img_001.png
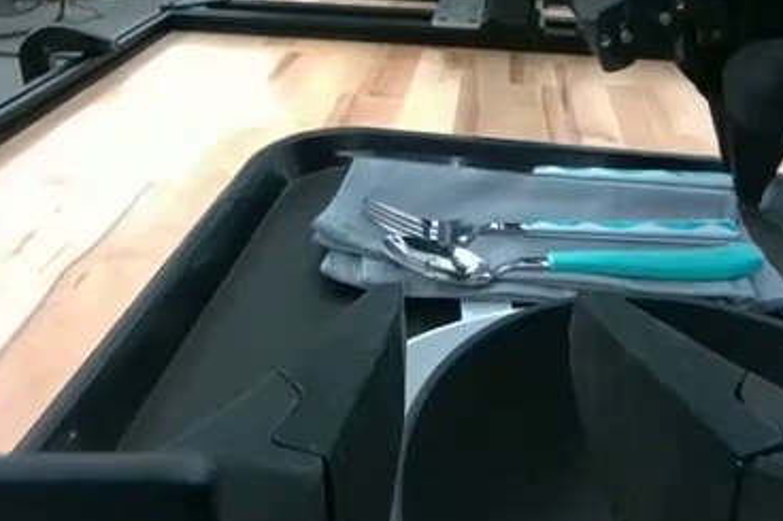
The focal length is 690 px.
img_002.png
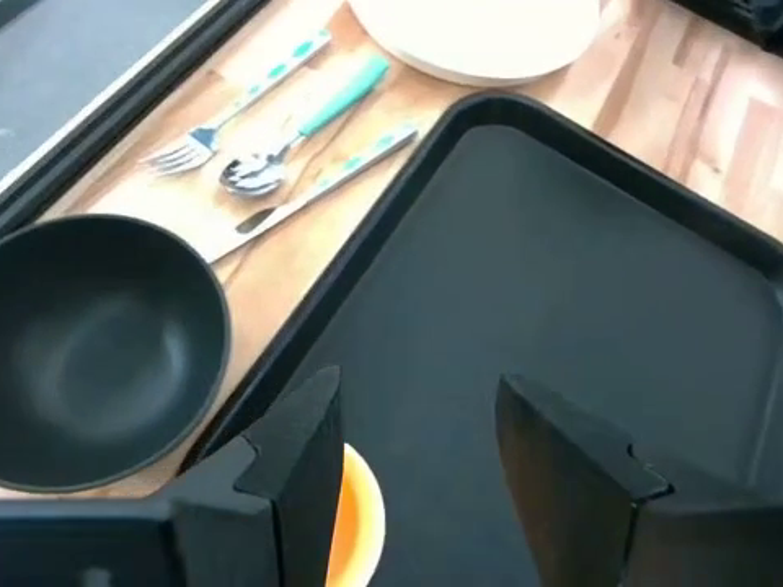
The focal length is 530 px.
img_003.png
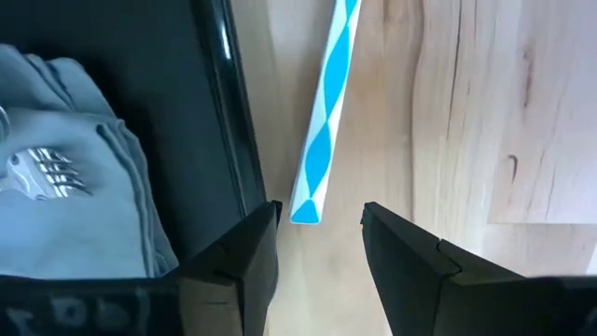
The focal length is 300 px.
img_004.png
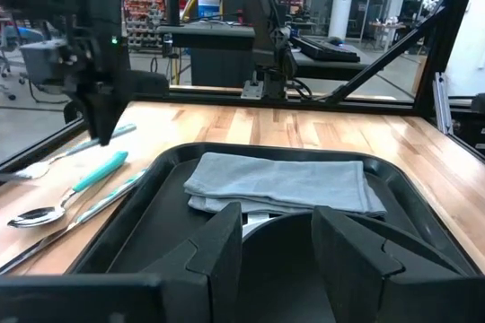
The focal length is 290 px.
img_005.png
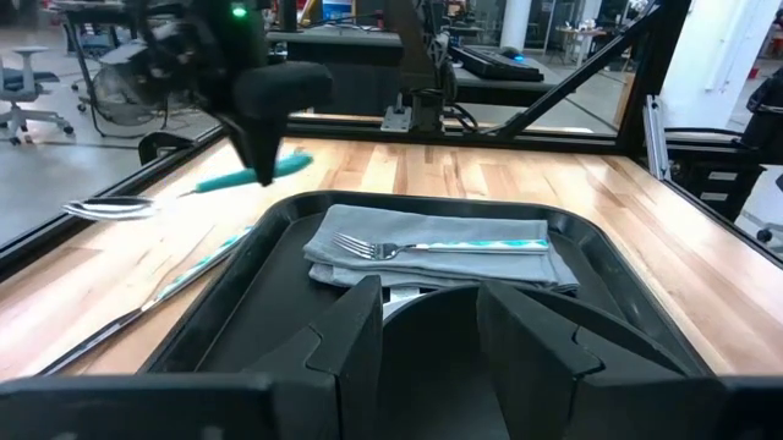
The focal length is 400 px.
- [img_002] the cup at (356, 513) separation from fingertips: 18.9 cm.
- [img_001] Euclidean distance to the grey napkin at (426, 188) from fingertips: 31.5 cm.
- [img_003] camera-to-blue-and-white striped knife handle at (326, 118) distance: 12.0 cm.
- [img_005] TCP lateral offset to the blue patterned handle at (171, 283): 20.8 cm left.
